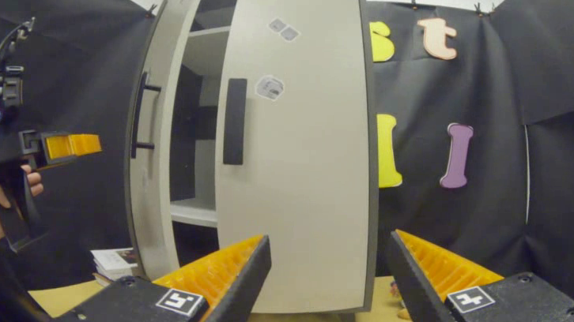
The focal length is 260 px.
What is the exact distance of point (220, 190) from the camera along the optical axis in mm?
435

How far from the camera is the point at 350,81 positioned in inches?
16.22

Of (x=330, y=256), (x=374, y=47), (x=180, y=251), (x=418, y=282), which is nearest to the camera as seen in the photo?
(x=418, y=282)

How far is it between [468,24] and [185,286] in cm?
138.9

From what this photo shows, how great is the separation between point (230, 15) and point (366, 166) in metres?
0.613

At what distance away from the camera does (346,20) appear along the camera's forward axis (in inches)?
16.27

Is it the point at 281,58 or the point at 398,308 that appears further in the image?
the point at 398,308

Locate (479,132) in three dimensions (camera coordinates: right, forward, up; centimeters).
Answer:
(77.7, 80.8, 11.2)

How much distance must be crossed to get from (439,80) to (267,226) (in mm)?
906

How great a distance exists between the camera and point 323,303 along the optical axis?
41.5cm

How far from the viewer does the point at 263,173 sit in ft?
1.405

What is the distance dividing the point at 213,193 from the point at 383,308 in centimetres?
73.3

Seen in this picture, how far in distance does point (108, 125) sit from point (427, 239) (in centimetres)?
128.6

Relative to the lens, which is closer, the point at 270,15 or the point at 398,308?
the point at 270,15

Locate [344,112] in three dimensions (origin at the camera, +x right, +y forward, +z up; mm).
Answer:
(97, 414, 93)

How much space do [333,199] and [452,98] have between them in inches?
31.42

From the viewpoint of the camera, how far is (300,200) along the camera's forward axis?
42.2cm

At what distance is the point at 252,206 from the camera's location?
429 millimetres

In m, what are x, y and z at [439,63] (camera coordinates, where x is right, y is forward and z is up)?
(0.621, 0.833, 0.451)

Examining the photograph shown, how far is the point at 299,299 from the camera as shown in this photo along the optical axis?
1.376ft

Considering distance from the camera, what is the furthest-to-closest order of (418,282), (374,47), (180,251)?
(374,47) > (180,251) > (418,282)

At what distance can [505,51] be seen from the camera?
0.724 meters
